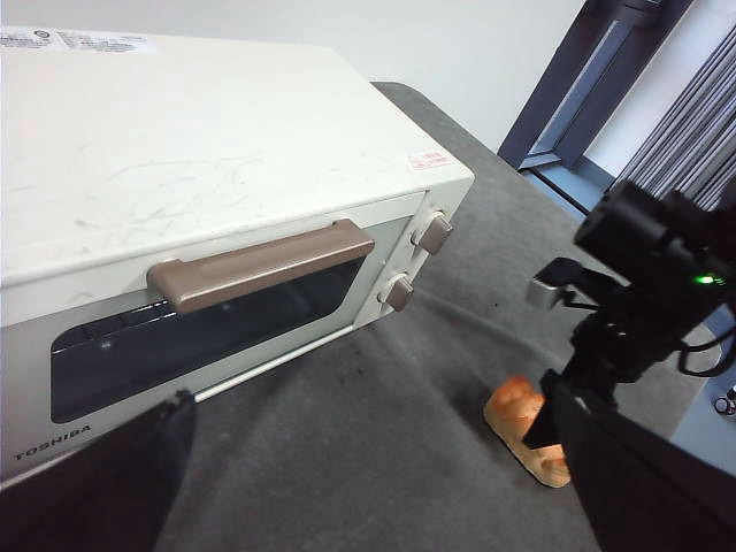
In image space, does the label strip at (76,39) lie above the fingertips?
Yes.

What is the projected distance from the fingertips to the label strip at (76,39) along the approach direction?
27.2 cm.

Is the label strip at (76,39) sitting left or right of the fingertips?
Left.

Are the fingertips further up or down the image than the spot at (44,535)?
Up.

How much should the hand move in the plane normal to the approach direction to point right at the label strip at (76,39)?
19.8 cm to the left and 9.7 cm up.

